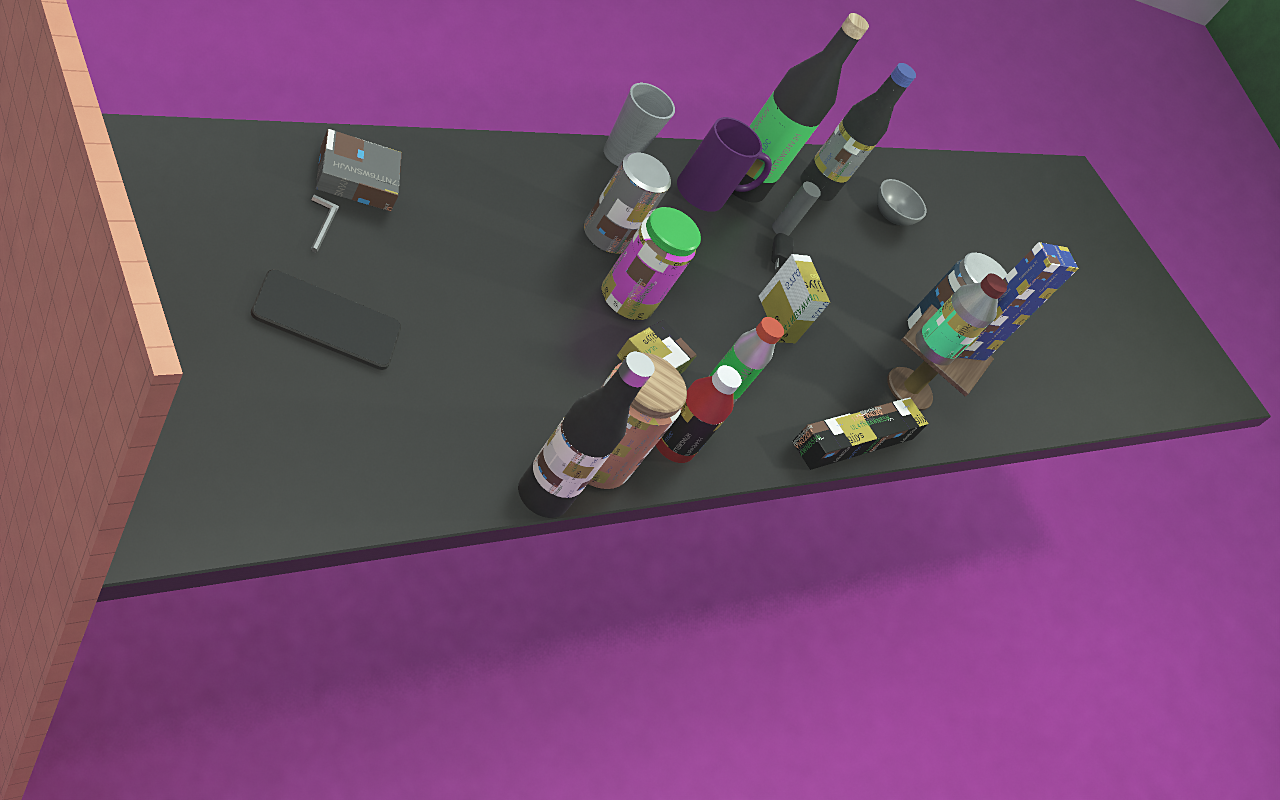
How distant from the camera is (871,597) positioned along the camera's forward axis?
108.44 inches

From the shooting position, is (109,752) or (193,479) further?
(109,752)

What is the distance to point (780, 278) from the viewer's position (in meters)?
1.851

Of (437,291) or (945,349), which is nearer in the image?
(437,291)

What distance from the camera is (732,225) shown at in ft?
6.425

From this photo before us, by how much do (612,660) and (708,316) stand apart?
797 millimetres

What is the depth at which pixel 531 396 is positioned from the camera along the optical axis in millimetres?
1597

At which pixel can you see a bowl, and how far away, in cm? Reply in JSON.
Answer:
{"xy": [900, 203], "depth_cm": 217.0}

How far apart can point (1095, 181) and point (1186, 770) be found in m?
1.217

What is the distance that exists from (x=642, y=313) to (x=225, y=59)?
1.483m

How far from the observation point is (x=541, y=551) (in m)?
2.457

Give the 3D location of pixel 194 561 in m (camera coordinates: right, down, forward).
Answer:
(-0.402, 0.146, 1.288)

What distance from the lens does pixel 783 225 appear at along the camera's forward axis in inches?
78.01

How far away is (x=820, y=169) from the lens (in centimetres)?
206.4

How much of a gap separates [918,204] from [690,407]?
2.452 ft

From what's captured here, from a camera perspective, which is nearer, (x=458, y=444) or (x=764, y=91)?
(x=458, y=444)

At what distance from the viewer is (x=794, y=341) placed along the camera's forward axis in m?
1.861

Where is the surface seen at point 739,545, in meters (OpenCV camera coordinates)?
(0.187, 0.273, 2.678)
